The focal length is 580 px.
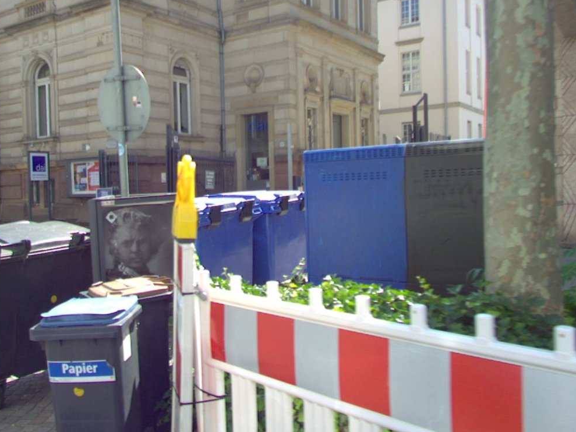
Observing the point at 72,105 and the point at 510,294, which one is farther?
the point at 72,105

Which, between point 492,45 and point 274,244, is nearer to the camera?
point 492,45

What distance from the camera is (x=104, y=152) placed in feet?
53.6

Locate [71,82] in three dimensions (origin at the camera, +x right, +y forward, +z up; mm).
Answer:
(-6790, 17389, 4107)

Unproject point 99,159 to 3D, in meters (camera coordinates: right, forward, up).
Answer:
(-5.25, 15.57, 1.54)

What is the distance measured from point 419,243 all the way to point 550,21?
299cm

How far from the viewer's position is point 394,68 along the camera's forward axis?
41400 mm

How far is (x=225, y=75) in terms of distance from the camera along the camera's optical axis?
21.1 meters

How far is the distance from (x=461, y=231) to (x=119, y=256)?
2.91 metres

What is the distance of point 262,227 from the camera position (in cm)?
681

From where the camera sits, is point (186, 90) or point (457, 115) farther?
point (457, 115)

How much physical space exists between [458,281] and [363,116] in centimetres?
2113

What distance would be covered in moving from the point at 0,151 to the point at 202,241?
18290 mm

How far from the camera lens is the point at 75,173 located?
17.0 meters

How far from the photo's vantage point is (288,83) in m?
20.0

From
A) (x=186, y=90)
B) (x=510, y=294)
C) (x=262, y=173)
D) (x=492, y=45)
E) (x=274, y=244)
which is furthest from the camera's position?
(x=262, y=173)

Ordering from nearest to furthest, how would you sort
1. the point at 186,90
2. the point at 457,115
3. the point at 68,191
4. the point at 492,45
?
the point at 492,45 < the point at 68,191 < the point at 186,90 < the point at 457,115

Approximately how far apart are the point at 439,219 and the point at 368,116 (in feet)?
70.1

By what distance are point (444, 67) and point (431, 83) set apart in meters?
1.24

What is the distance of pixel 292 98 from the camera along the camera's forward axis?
20.2m

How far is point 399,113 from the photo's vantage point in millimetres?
41424

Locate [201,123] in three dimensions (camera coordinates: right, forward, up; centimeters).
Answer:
(-307, 2018, 318)

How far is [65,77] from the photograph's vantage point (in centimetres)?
1741
